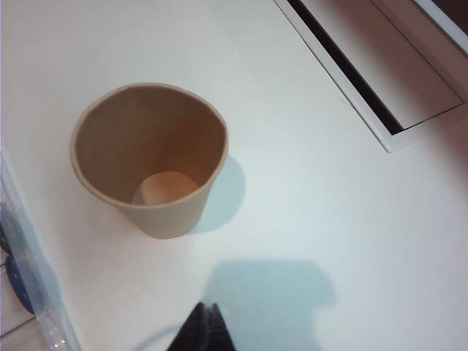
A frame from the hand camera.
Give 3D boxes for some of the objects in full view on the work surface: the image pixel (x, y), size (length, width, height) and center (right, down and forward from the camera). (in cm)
- beige cup: [155, 153]; [7.4, 7.0, 9.2]; [-4.5, 0.3, 20.9] cm

